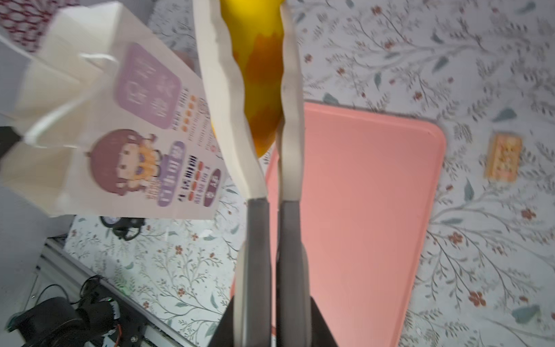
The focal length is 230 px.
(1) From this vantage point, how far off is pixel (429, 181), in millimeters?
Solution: 353 millimeters
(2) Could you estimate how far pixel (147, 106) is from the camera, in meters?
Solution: 0.280 meters
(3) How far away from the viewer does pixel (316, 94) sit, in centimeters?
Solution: 44.4 centimeters
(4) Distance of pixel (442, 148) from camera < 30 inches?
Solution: yes
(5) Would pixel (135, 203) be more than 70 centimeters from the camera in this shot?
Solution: no
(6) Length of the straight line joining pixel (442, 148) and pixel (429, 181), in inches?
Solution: 2.0 inches
